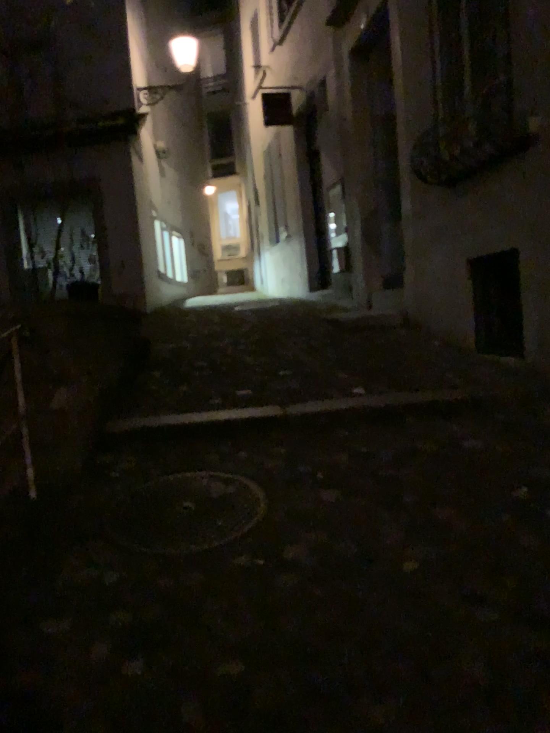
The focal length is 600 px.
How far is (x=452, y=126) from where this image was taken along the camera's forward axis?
392 centimetres

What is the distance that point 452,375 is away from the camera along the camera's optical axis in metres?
4.10

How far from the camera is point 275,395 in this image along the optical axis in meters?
3.91

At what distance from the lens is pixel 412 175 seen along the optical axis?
4.80 meters

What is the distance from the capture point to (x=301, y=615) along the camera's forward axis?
1.89 meters

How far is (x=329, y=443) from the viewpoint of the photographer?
3182 mm

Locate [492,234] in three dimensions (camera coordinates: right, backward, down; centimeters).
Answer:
(156, -426, -88)

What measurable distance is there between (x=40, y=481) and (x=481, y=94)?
3.45m

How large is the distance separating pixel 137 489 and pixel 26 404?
2.24ft

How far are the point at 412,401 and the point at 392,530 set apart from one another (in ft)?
4.57

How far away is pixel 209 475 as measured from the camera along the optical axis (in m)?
2.89

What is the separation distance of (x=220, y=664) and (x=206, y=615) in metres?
0.22

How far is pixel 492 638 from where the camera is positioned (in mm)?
1774

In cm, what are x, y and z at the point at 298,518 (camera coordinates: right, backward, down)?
(10, -247, 66)

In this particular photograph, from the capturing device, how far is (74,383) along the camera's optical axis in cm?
298

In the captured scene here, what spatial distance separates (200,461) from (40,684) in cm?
147

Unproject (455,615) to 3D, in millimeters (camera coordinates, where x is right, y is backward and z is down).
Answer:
(569, -1871, 805)
